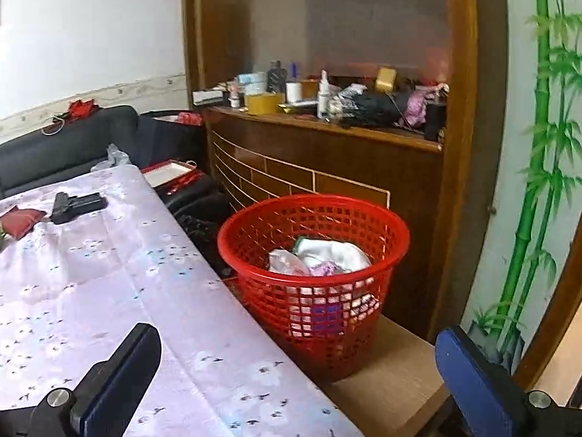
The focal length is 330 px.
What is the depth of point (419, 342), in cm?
43.3
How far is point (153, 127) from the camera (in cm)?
129.4
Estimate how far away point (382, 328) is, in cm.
46.3
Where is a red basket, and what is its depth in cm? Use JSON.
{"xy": [321, 320], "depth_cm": 32.2}
